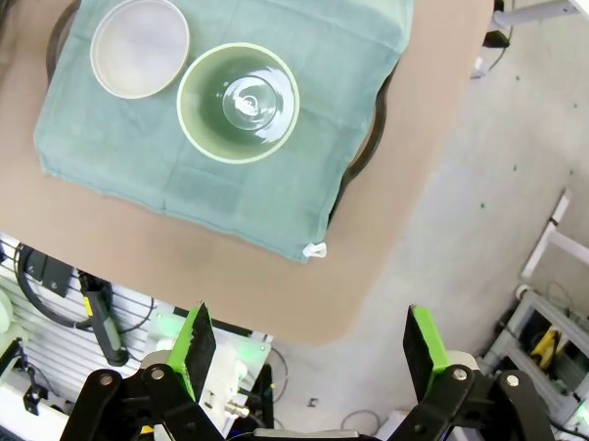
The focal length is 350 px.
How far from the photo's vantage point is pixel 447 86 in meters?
0.404

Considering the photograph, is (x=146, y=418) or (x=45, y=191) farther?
(x=45, y=191)

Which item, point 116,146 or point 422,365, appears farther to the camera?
point 116,146

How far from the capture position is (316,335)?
0.504 meters

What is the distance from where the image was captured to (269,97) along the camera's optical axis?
15.17 inches

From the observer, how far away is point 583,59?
120.3 cm

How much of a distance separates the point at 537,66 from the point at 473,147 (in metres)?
0.529

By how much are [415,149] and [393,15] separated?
0.559ft

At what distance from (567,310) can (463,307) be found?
78.4cm

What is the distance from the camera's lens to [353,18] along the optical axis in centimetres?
35.3

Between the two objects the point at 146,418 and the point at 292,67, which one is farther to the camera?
the point at 292,67

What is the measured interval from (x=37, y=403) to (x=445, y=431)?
97.6 cm

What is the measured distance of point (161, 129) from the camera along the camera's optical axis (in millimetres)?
390

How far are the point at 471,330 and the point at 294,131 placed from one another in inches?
65.34

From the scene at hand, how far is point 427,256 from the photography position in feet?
4.786

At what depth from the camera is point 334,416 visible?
174.3 centimetres

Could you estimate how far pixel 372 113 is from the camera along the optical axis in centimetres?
38.9

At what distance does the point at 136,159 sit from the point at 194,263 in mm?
155

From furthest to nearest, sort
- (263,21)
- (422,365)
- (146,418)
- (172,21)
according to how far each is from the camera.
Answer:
(263,21)
(172,21)
(422,365)
(146,418)

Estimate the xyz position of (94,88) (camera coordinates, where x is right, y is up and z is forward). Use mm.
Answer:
(-244, 161, 364)

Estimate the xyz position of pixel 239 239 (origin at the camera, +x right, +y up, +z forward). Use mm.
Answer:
(-71, -24, 449)

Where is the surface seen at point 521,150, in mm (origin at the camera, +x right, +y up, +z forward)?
(1004, 317, 1331)

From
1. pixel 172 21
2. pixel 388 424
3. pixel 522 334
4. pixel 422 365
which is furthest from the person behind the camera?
pixel 388 424
